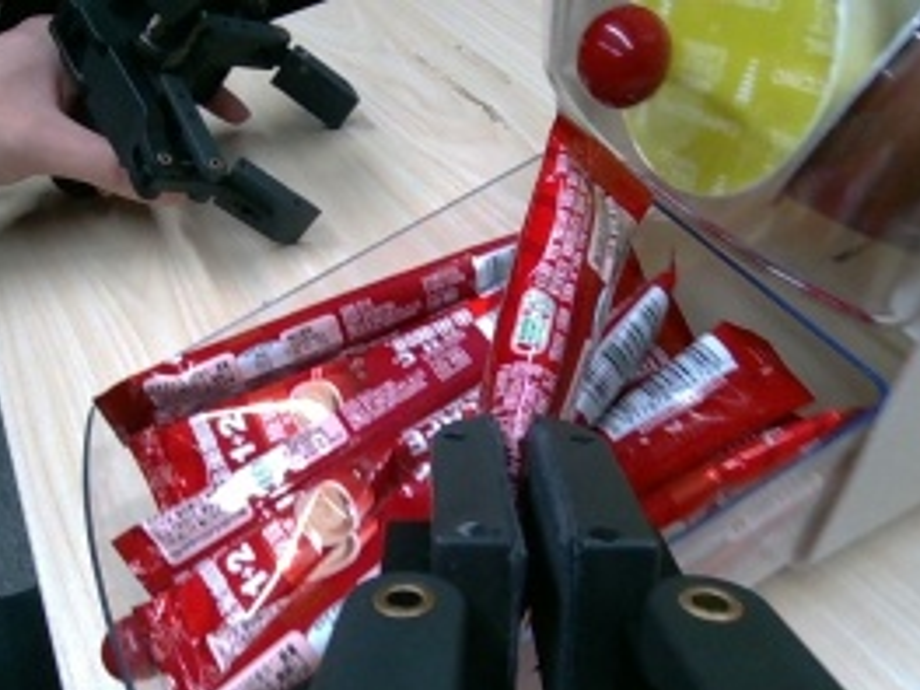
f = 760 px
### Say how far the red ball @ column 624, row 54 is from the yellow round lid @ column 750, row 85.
2.7 cm

